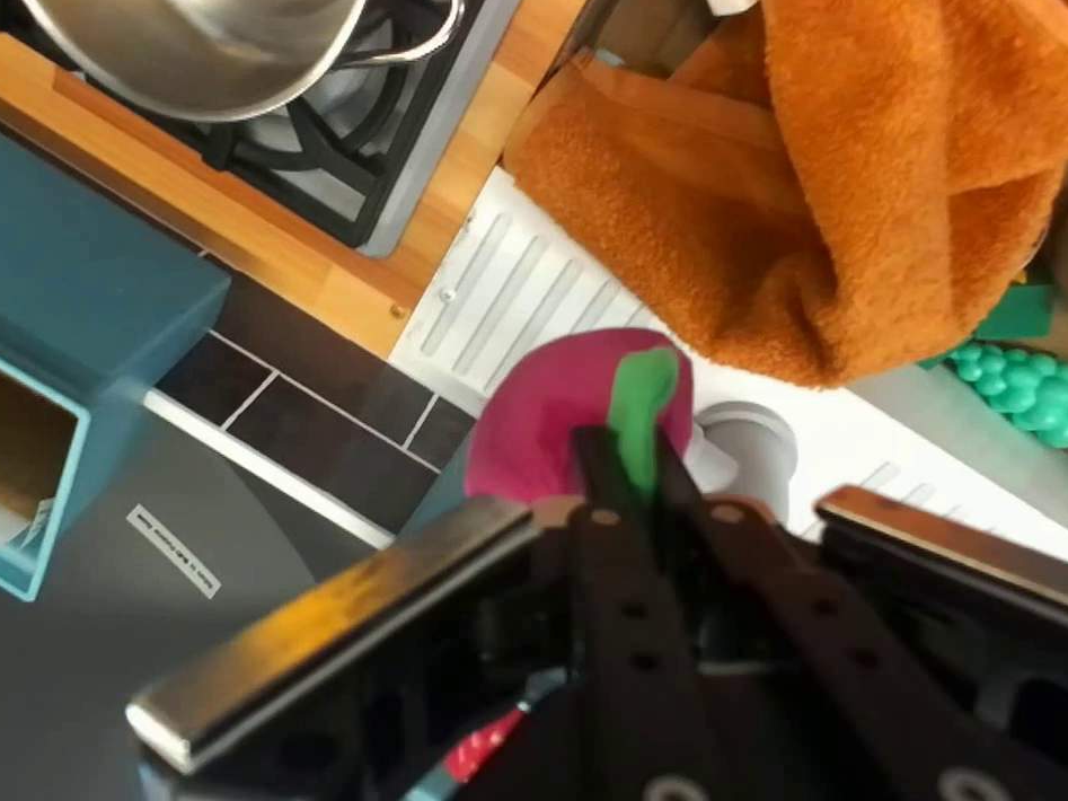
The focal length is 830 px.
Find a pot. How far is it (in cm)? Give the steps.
Pixel: (206, 52)
Edges: (69, 55), (427, 55)
Apparent size = 427 - 69 = 358 px
Actual size ≈ 11.5 cm
Distance from the camera = focal length · actual size / apparent size = 830 · 11.5 / 358 = 26.7 cm
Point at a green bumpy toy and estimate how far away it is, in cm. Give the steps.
Pixel: (1049, 396)
Edges: (1022, 429), (1050, 357)
Apparent size = √((1050 - 1022)² + (429 - 357)²) = 77 px
Actual size ≈ 3.5 cm
Distance from the camera = focal length · actual size / apparent size = 830 · 3.5 / 77 = 37.7 cm
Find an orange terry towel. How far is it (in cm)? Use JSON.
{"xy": [898, 170], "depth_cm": 25.3}
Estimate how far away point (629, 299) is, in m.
0.341
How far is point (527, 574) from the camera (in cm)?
11.0
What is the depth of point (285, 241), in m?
0.378
